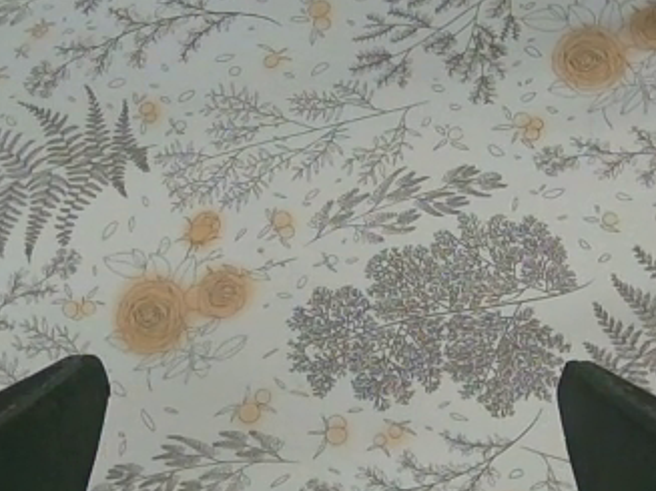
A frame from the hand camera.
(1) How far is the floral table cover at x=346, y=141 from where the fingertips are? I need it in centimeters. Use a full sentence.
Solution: The separation between the fingertips and the floral table cover measures 30.8 cm.
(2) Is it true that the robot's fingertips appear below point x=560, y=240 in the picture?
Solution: Yes.
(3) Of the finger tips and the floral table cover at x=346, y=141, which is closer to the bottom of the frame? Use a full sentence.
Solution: The finger tips are nearer the bottom of the frame than the floral table cover at x=346, y=141.
